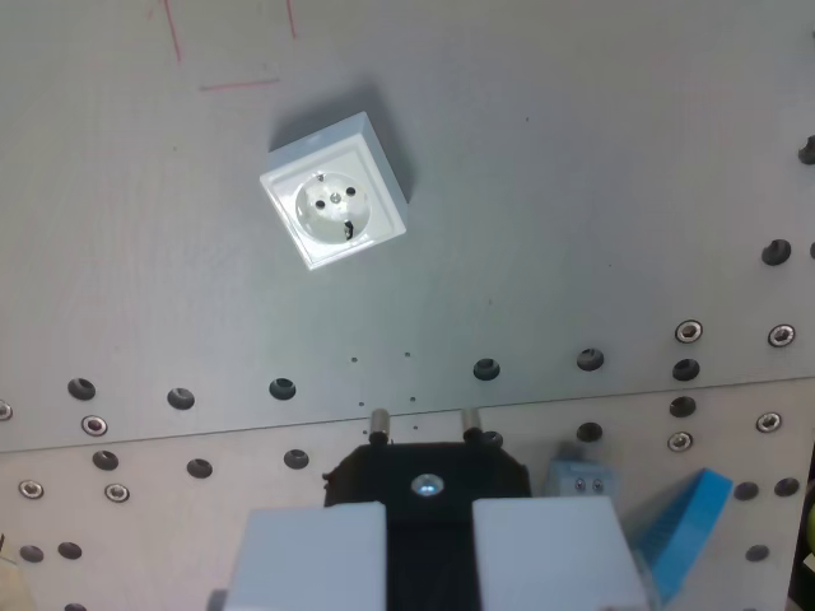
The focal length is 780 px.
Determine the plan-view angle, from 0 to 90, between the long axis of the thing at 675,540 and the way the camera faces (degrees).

roughly 33°

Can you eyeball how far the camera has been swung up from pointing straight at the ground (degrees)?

roughly 27°

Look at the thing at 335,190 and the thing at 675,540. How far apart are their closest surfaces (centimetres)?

roughly 29.7 cm

